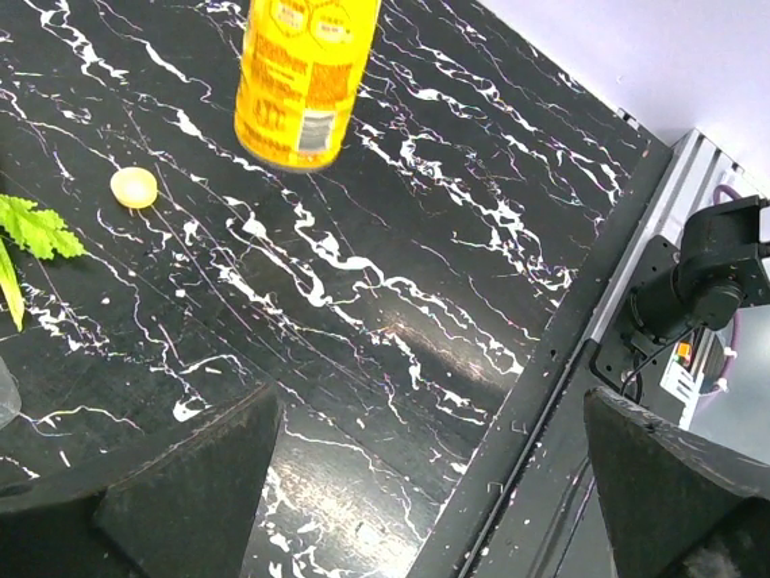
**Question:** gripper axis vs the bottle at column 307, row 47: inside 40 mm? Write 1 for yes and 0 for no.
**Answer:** 0

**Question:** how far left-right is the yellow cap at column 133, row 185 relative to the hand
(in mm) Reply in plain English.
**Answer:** The horizontal offset in the image from the tool tip to the yellow cap at column 133, row 185 is 228 mm to the left.

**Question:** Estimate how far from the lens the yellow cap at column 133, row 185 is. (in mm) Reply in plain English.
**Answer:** The distance from the camera to the yellow cap at column 133, row 185 is 396 mm.

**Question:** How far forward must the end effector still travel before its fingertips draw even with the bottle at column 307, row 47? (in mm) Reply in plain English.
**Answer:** The fingertips would draw even with the bottle at column 307, row 47 after a forward move of 212 mm.

